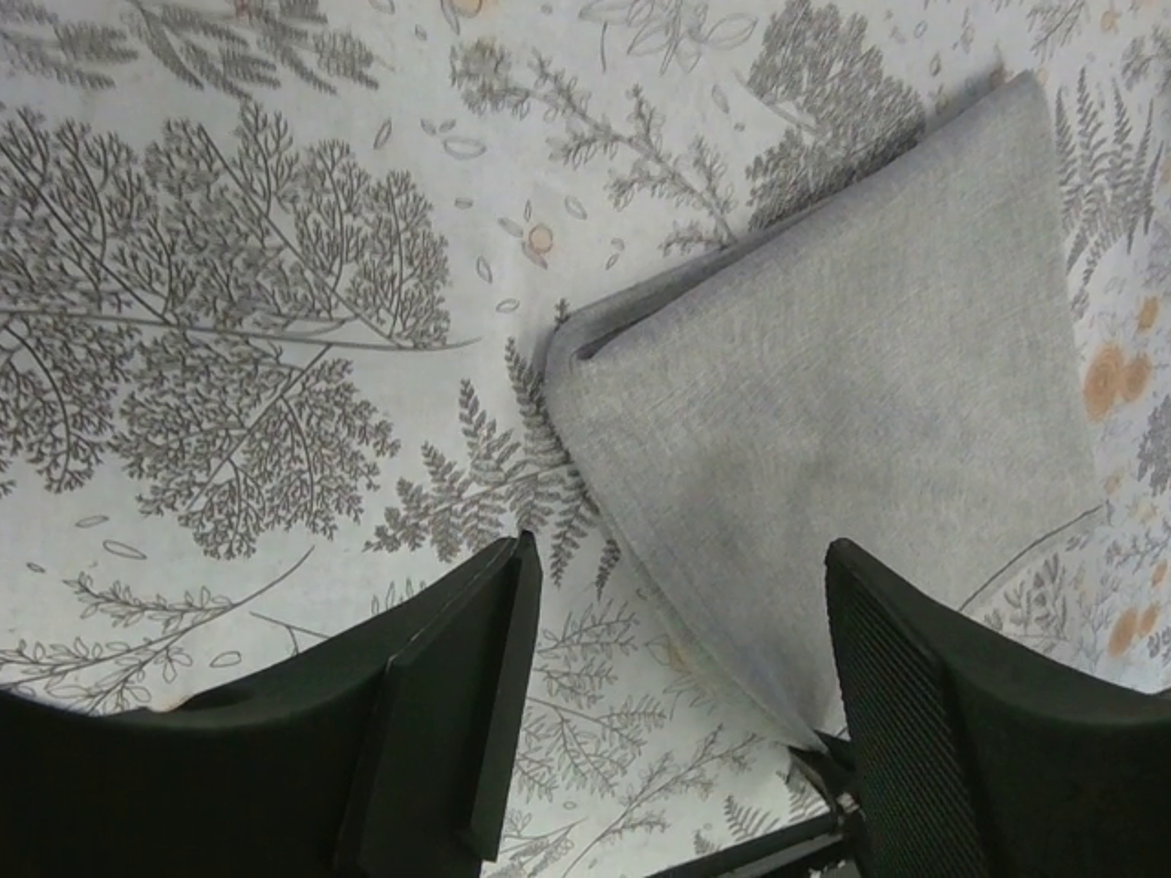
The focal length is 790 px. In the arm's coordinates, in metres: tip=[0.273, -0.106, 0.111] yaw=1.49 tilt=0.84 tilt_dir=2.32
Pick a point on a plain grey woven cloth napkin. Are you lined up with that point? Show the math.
Plain grey woven cloth napkin: at (811, 394)
Where the gripper would land if lowered straight down: (467, 431)
Offset right in the image ≈ 0.137 m
Offset up in the image ≈ -0.007 m (measured in the arm's xy plane; from this camera angle, the point appears above the landing spot)
Image right, in the arm's axes = (cos(yaw), sin(yaw)) = (cos(1.49), sin(1.49)) = (0.081, 0.997)
Image up, in the arm's axes = (-sin(yaw), cos(yaw)) = (-0.997, 0.081)
Move = offset right * image right + offset up * image up = 0.137 * (0.081, 0.997) + (-0.007) * (-0.997, 0.081) = (0.018, 0.136) m
New position = tip + move = (0.273, -0.106) + (0.018, 0.136) = (0.291, 0.030) m
Distance to move = sqrt(0.018^2 + 0.136^2) = 0.137 m
Lined up (within 0.02 m)? 0.137 >= 0.02, so no
